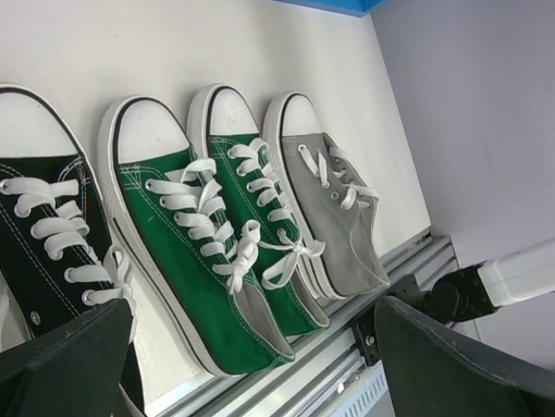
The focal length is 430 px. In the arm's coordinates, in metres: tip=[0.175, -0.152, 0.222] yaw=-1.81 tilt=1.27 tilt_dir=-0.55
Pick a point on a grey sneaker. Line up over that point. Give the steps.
Grey sneaker: at (333, 203)
Going straight down, the gripper lands at: (49, 339)
Gap right in the image: about 0.271 m
Gap up in the image: about 0.162 m
Image right, in the arm's axes = (cos(yaw), sin(yaw)) = (cos(-1.81), sin(-1.81)) = (-0.237, -0.972)
Image up, in the arm's axes = (-sin(yaw), cos(yaw)) = (0.972, -0.237)
Move = gap right * image right + gap up * image up = 0.271 * (-0.237, -0.972) + 0.162 * (0.972, -0.237) = (0.093, -0.302) m
Target = tip + move = (0.175, -0.152) + (0.093, -0.302) = (0.268, -0.454) m
Length of the move = sqrt(0.093^2 + (-0.302)^2) = 0.316 m
Lined up to begin with (within 0.02 m)? 0.316 >= 0.02, so no
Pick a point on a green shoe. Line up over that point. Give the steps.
Green shoe: at (222, 126)
Going straight down, the gripper lands at: (49, 339)
Gap right in the image: about 0.118 m
Gap up in the image: about 0.200 m
Image right, in the arm's axes = (cos(yaw), sin(yaw)) = (cos(-1.81), sin(-1.81)) = (-0.237, -0.972)
Image up, in the arm's axes = (-sin(yaw), cos(yaw)) = (0.972, -0.237)
Move = gap right * image right + gap up * image up = 0.118 * (-0.237, -0.972) + 0.200 * (0.972, -0.237) = (0.166, -0.162) m
Target = tip + move = (0.175, -0.152) + (0.166, -0.162) = (0.341, -0.314) m
Length of the move = sqrt(0.166^2 + (-0.162)^2) = 0.232 m
Lined up to begin with (within 0.02 m)? 0.232 >= 0.02, so no
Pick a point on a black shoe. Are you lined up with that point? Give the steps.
Black shoe: at (31, 200)
Going straight down, the gripper lands at: (49, 339)
Gap right in the image: about -0.039 m
Gap up in the image: about 0.077 m
Image right, in the arm's axes = (cos(yaw), sin(yaw)) = (cos(-1.81), sin(-1.81)) = (-0.237, -0.972)
Image up, in the arm's axes = (-sin(yaw), cos(yaw)) = (0.972, -0.237)
Move = gap right * image right + gap up * image up = -0.039 * (-0.237, -0.972) + 0.077 * (0.972, -0.237) = (0.084, 0.020) m
Target = tip + move = (0.175, -0.152) + (0.084, 0.020) = (0.259, -0.132) m
Length of the move = sqrt(0.084^2 + 0.020^2) = 0.086 m
Lined up (within 0.02 m)? 0.086 >= 0.02, so no
